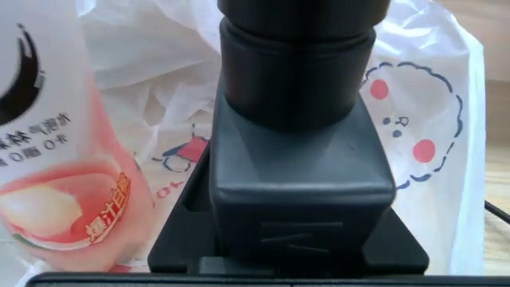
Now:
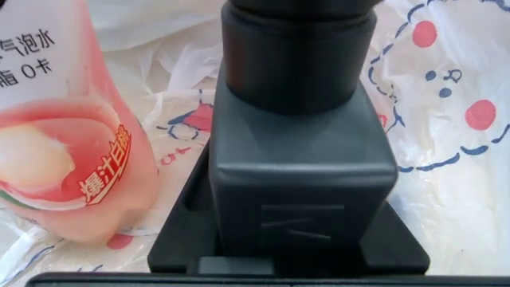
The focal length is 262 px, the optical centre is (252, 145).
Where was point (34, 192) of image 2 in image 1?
[46, 236]
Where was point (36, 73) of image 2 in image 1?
[55, 145]
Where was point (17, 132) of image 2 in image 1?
[36, 191]
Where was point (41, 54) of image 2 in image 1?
[59, 131]
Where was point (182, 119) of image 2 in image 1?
[175, 151]
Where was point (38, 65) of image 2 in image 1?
[57, 139]
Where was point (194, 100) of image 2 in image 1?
[187, 133]
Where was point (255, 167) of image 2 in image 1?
moved
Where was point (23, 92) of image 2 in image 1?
[43, 160]
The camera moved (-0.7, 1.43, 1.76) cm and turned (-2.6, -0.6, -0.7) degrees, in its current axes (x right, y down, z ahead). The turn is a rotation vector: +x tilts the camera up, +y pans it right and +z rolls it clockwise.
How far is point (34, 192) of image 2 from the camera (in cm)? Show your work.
In image 1: (46, 236)
Lens distortion: small
Without the rotation = (46, 236) rotated by (2.6, 0.6, 0.7) degrees = (52, 220)
Disparity in y = 220 − 192 = 28 px
Pixels from centre = 220 − 145 = 75 px
Depth = (focal length × move down − pixels from centre × move ahead) / disparity = (262 × 1.43 − 75 × 1.76) / 28 = (374.66 − 132) / 28 = 242.66 / 28 = 8.7 cm
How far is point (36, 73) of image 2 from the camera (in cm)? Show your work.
In image 1: (55, 145)
Lens distortion: small
Without the rotation = (55, 145) rotated by (2.6, 0.6, 0.7) degrees = (59, 131)
Disparity in y = 131 − 73 = 58 px
Pixels from centre = 131 − 145 = -14 px
Depth = (focal length × move down − pixels from centre × move ahead) / disparity = (262 × 1.43 − (-14) × 1.76) / 58 = (374.66 − (-24.64)) / 58 = 399.3 / 58 = 6.9 cm
